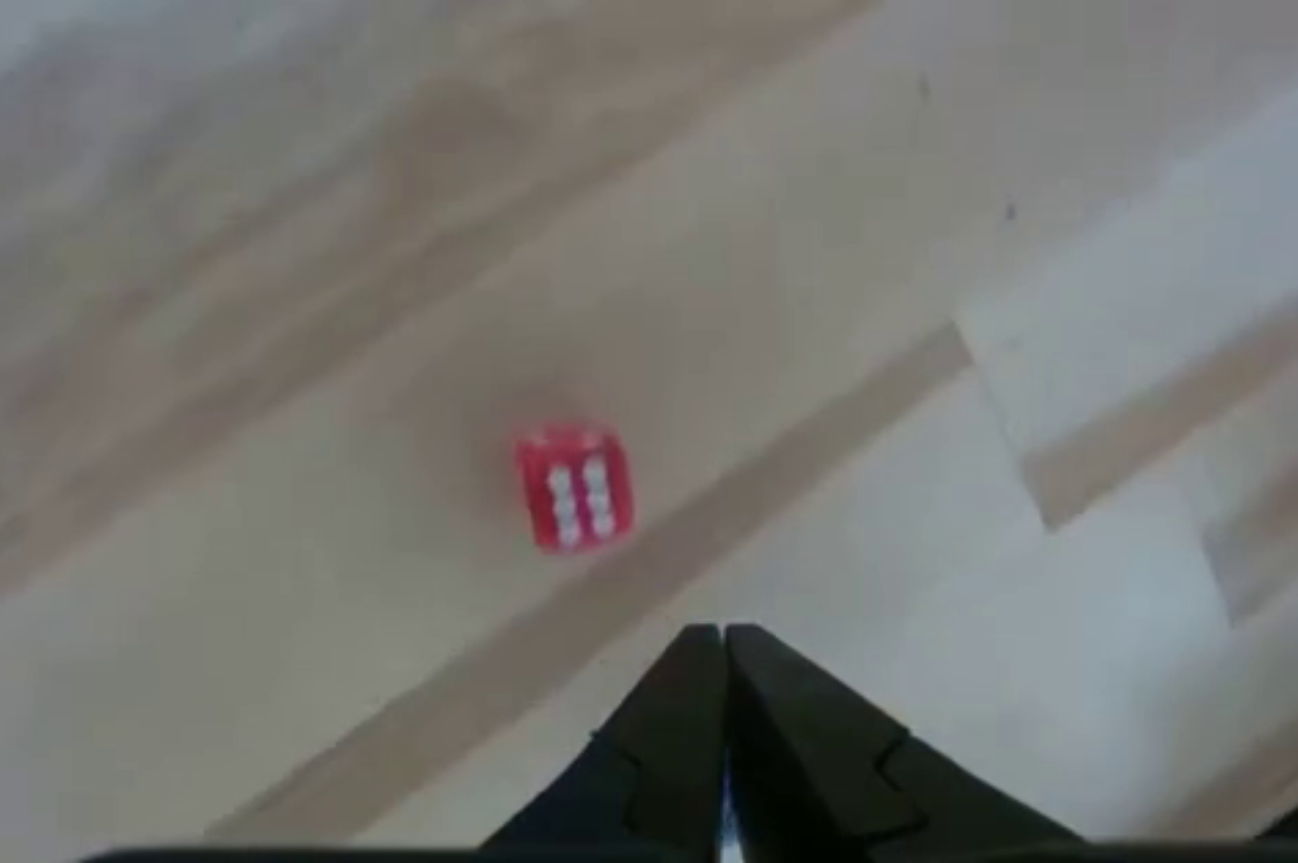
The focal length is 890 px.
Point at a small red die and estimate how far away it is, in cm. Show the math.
Location: (576, 493)
Opposite edges: (523, 498), (627, 473)
Apparent span = √((627 - 523)² + (498 - 473)²) = 107 px
Real span ≈ 1.4 cm
Distance from the camera = focal length × real span / apparent span = 890 × 1.4 / 107 = 11.6 cm
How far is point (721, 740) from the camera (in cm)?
7.6
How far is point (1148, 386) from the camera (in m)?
0.14
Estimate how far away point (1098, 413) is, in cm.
14.5
